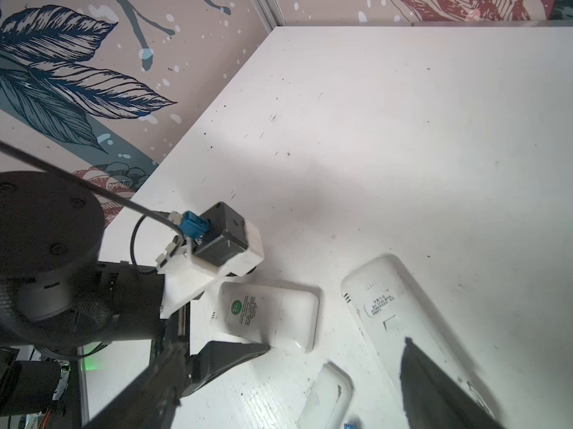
Q: How far does the long remote at 391,310 lie from the point of view of this shot? Give it in millimetres.
A: Somewhere near 206 millimetres.
Q: Is the long remote at 391,310 positioned to the left or right of the gripper in this frame?
A: Looks like right.
